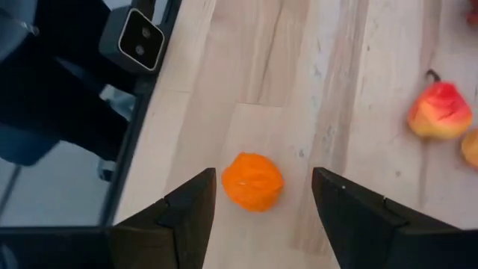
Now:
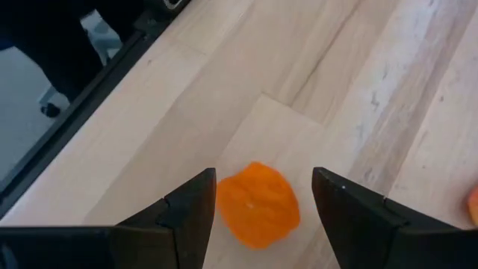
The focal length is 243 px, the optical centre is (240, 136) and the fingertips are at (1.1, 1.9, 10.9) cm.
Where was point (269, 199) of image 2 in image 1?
[258, 176]
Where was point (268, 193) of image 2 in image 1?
[256, 172]
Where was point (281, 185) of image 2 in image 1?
[265, 164]
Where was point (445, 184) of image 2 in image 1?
[389, 113]
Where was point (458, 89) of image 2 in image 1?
[379, 35]
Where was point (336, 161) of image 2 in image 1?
[302, 130]
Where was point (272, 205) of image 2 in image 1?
[261, 180]
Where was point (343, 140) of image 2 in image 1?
[303, 111]
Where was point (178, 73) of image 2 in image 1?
[174, 113]
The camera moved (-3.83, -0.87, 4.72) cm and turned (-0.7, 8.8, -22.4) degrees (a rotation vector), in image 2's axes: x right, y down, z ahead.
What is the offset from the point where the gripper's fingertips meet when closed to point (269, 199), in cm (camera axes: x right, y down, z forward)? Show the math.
In image 1: (258, 176)
Lens distortion: small
With the camera's turn undone = (258, 176) rotated by (0.7, -8.8, 22.4) degrees = (205, 170)
Disparity in x = 205 - 269 = -64 px
Pixels from centre = 205 - 240 = -35 px
Depth = (focal length * move right - pixels from centre * move ahead) / disparity = (243 * (-3.83) - (-35) * 4.72) / (-64) = (-930.69 - (-165.2)) / (-64) = -765.49 / (-64) = 12.0 cm
Right of the camera = (x - centre x) * depth / focal length = (269 - 240) * 12.0 / 243 = 1.4 cm
Down from the camera = (y - centre y) * depth / focal length = (199 - 136) * 12.0 / 243 = 3.1 cm
Offset = (right, down, depth) - fingertips = (1.4, 3.1, 12.0) - (1.1, 1.9, 10.9) = (0.3, 1.2, 1.1) cm
Would closing now pinch that exact spot? maybe
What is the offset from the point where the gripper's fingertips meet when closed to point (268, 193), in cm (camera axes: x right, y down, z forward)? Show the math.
In image 1: (256, 172)
Lens distortion: small
With the camera's turn undone = (256, 172) rotated by (0.7, -8.8, 22.4) degrees = (205, 165)
Disparity in x = 205 - 268 = -63 px
Pixels from centre = 205 - 240 = -35 px
Depth = (focal length * move right - pixels from centre * move ahead) / disparity = (243 * (-3.83) - (-35) * 4.72) / (-63) = (-930.69 - (-165.2)) / (-63) = -765.49 / (-63) = 12.2 cm
Right of the camera = (x - centre x) * depth / focal length = (268 - 240) * 12.2 / 243 = 1.4 cm
Down from the camera = (y - centre y) * depth / focal length = (193 - 136) * 12.2 / 243 = 2.9 cm
Offset = (right, down, depth) - fingertips = (1.4, 2.9, 12.2) - (1.1, 1.9, 10.9) = (0.3, 1.0, 1.3) cm
Would closing now pinch that exact spot? maybe
